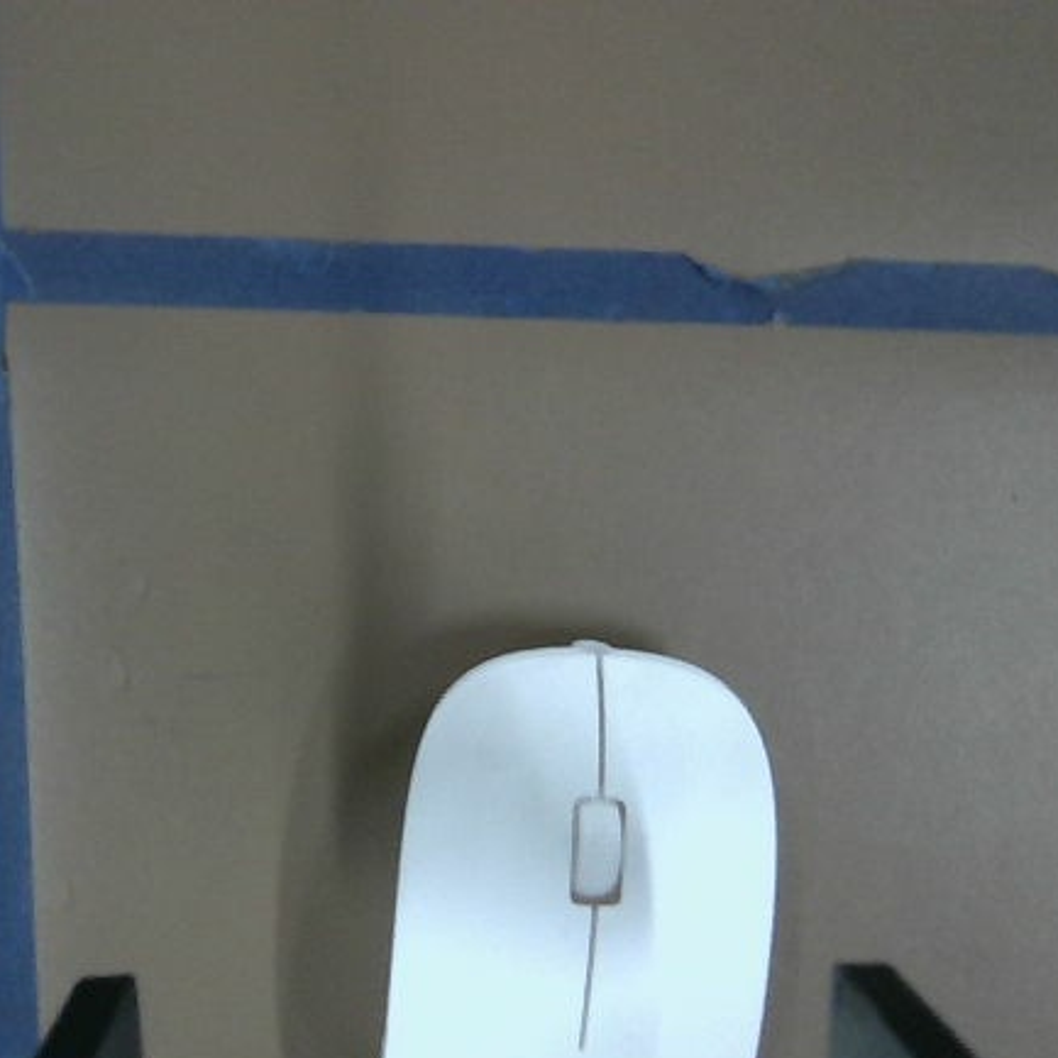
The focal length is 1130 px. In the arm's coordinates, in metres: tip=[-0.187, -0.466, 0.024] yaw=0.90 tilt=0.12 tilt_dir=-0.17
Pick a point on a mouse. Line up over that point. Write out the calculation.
Mouse: pixel (592, 844)
Spot straight below the gripper: (475, 985)
Gap right in the image: about 0.017 m
Gap up in the image: about 0.020 m
Image right, in the arm's axes = (cos(yaw), sin(yaw)) = (cos(0.90), sin(0.90)) = (0.622, 0.783)
Image up, in the arm's axes = (-sin(yaw), cos(yaw)) = (-0.783, 0.622)
Move = gap right * image right + gap up * image up = 0.017 * (0.622, 0.783) + 0.020 * (-0.783, 0.622) = (-0.005, 0.026) m
New position = tip + move = (-0.187, -0.466) + (-0.005, 0.026) = (-0.192, -0.440) m
Distance to move = sqrt((-0.005)^2 + 0.026^2) = 0.026 m
Lined up already (within 0.02 m)? 0.026 >= 0.02, so no
